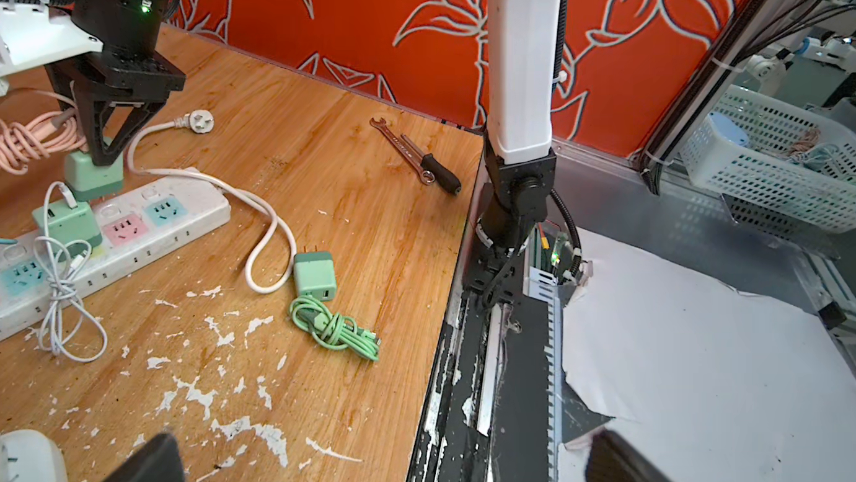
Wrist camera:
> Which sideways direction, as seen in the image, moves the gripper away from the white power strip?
right
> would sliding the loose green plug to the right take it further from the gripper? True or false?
False.
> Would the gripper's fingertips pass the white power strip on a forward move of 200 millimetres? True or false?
False.
